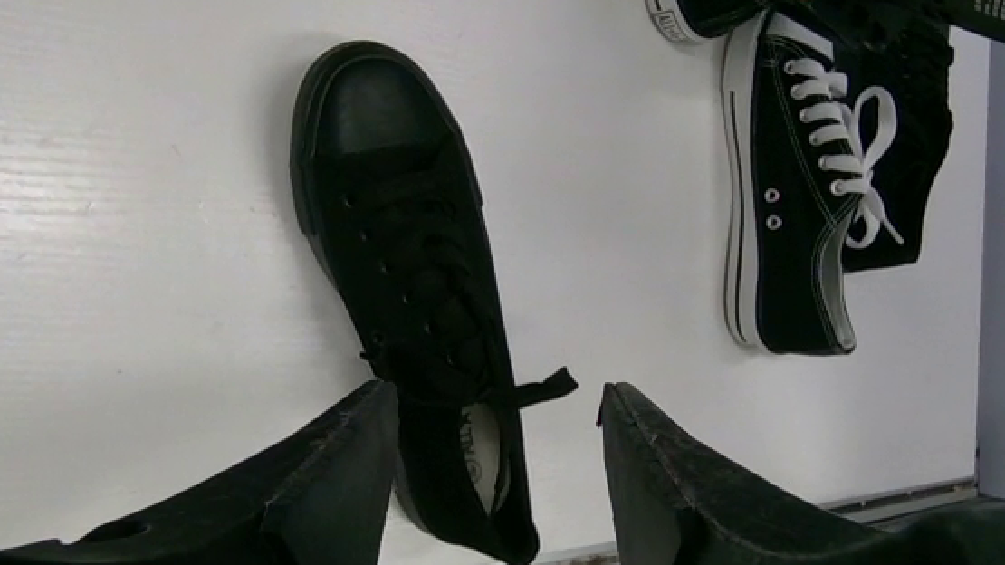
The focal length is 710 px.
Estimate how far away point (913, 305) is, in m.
0.602
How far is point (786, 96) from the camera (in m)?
0.450
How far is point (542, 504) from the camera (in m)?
0.417
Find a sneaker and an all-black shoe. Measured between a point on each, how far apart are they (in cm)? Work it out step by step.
Sneaker: at (801, 163), depth ≈ 44.6 cm
All-black shoe: at (386, 192), depth ≈ 31.0 cm
Difference across the image ≈ 23.9 cm
Depth difference = 44.6 - 31.0 = 13.6 cm
Straight-line distance = sqrt(difference across the image^2 + depth difference^2) = sqrt(23.9^2 + 13.6^2) = 27.5 cm
